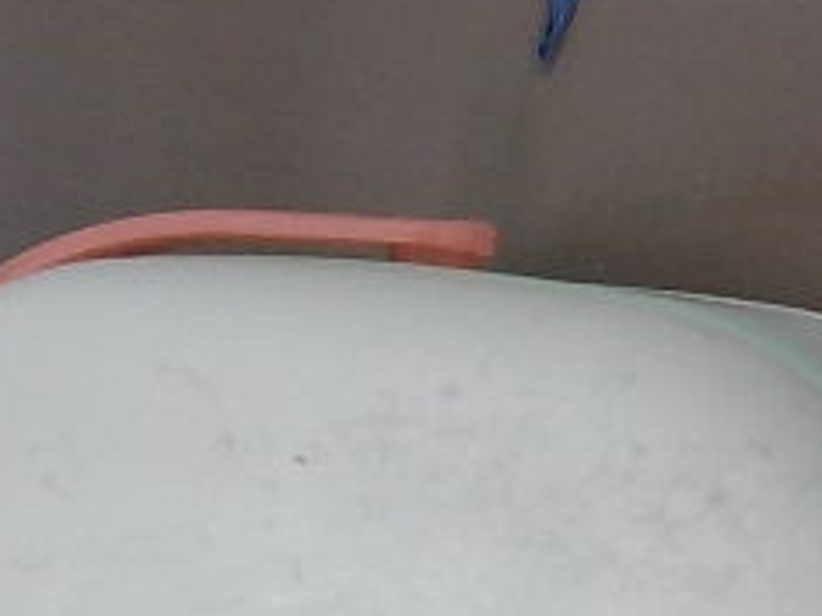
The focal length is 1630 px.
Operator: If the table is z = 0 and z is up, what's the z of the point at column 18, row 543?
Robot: around 0.188 m
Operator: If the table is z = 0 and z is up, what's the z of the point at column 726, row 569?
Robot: around 0.184 m
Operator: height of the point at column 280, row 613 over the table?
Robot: around 0.188 m
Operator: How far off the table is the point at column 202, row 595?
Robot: around 0.189 m
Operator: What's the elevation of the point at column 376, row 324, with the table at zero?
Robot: around 0.178 m
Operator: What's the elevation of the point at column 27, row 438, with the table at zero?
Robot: around 0.186 m
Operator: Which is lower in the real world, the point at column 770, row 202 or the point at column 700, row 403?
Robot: the point at column 770, row 202
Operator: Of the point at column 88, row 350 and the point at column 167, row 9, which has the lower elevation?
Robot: the point at column 167, row 9
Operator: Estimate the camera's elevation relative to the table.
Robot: around 0.375 m
